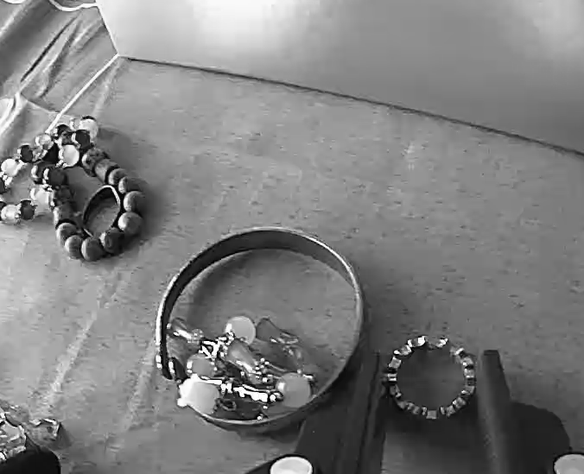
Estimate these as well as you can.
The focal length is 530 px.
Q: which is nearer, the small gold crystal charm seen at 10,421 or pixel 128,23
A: the small gold crystal charm seen at 10,421
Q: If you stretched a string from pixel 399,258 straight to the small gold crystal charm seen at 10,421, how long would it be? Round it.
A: 13 centimetres
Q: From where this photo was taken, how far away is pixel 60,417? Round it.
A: 14 centimetres
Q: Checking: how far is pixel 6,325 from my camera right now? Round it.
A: 17 centimetres
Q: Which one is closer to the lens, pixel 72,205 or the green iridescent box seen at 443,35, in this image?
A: the green iridescent box seen at 443,35
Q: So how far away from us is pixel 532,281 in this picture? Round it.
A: 13 centimetres
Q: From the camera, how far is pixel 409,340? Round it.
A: 13 centimetres
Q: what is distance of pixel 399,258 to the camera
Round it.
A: 15 centimetres
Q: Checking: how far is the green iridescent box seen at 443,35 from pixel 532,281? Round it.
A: 8 centimetres
